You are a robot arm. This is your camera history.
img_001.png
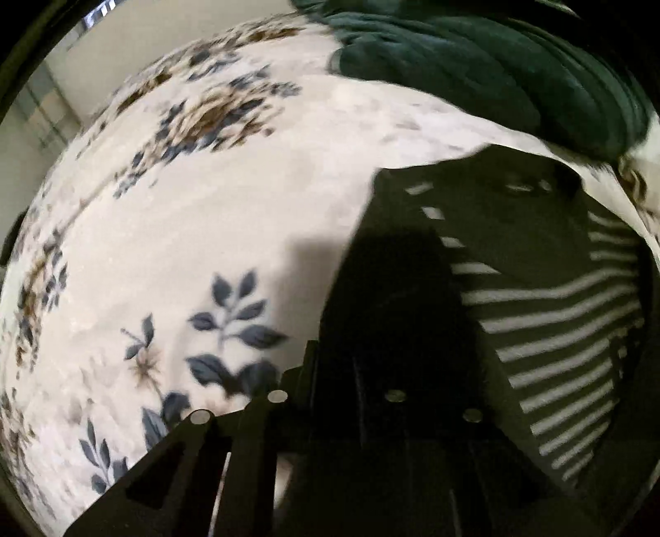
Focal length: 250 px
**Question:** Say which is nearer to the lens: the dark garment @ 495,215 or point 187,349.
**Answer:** Point 187,349

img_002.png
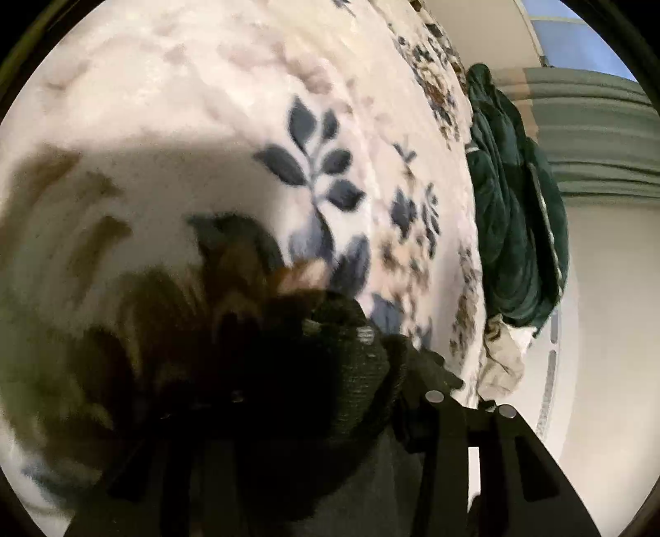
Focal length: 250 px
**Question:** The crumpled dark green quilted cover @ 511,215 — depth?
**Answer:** 43.7 centimeters

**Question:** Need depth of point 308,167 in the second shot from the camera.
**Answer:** 10.8 centimeters

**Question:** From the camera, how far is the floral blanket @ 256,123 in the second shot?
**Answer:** 8.3 centimeters

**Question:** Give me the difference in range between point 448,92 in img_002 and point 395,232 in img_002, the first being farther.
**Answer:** 15.6 centimeters

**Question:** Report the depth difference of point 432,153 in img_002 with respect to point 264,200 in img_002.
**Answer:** 16.6 centimeters

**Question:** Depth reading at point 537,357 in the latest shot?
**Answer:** 77.4 centimeters

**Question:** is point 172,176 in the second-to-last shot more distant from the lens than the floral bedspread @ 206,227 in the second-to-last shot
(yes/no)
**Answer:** Yes

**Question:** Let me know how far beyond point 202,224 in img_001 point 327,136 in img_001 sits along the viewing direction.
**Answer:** 3.9 centimeters

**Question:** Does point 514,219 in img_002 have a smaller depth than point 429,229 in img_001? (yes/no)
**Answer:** No

